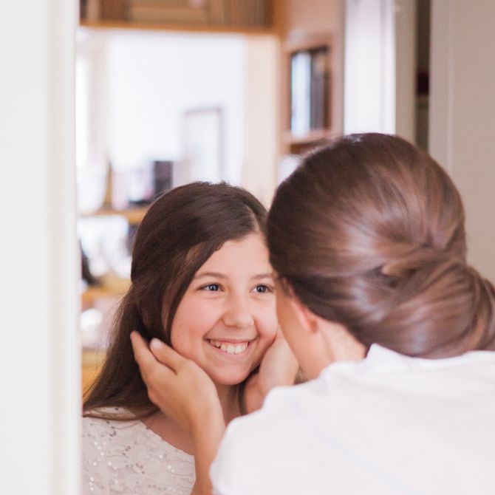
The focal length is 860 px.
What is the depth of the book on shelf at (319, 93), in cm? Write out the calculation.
Endpoints: (320, 47), (319, 129)
Physical span ≈ 39.6 cm
Span in the image = √((320 − 319)² + (129 − 47)²) = 82 px
Distance = focal length × physical span / span in the image = 860 × 39.6 / 82 = 415.3 cm
